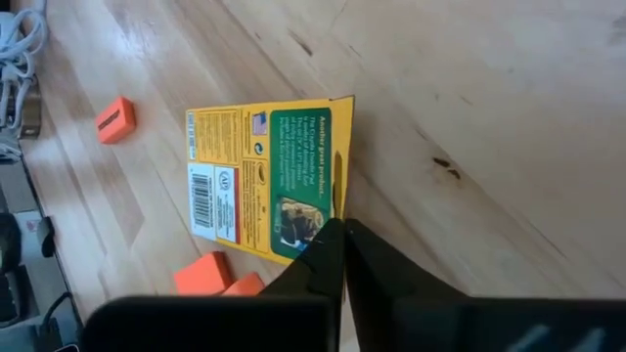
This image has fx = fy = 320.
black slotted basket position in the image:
not in view
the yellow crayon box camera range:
142 mm
